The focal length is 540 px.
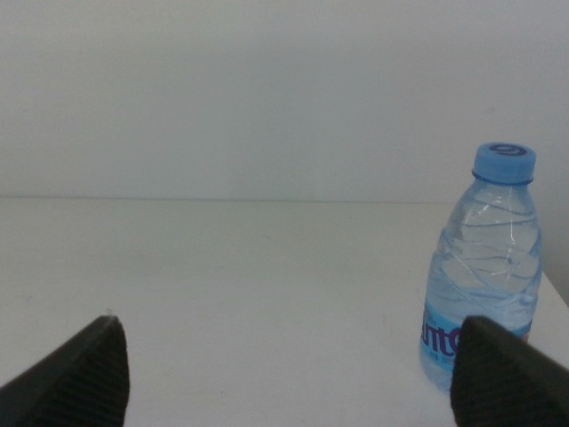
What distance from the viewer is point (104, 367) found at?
101 millimetres

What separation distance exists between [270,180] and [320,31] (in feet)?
0.59

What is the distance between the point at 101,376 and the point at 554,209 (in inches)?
25.39

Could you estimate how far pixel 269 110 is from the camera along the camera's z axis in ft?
1.99

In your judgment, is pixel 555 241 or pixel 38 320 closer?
pixel 38 320

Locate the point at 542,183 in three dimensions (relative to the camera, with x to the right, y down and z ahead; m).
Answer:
(0.294, -0.035, 0.628)

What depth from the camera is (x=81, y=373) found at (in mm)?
90

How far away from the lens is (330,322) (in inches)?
17.01

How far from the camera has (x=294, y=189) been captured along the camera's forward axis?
0.65 metres

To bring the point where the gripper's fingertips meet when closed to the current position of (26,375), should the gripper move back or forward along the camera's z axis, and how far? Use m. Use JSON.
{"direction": "back", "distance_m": 0.032}

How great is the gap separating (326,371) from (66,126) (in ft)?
1.43

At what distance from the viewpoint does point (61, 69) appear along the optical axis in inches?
23.46

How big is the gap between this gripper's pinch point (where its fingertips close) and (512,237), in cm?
22.3

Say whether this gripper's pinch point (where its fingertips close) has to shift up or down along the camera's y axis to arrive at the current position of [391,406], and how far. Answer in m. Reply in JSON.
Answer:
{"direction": "down", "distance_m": 0.094}

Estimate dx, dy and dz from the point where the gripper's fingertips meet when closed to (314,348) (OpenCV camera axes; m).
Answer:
(0.021, 0.069, 0.284)

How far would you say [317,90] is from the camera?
1.944 ft

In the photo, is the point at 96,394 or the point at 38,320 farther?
the point at 38,320

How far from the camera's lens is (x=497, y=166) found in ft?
0.97

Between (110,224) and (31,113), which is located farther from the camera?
(31,113)

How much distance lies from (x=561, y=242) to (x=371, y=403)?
420 mm

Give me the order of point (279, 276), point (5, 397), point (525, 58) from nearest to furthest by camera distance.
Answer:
point (5, 397) < point (279, 276) < point (525, 58)

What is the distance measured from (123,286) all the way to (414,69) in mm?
370

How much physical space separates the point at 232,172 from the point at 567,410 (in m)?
0.58

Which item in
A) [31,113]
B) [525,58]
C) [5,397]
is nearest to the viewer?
[5,397]

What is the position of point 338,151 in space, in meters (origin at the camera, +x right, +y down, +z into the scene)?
(0.062, -0.072, 0.623)

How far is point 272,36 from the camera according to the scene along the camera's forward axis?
1.864 ft

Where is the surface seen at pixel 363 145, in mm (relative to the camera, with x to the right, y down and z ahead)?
(90, -78, 619)
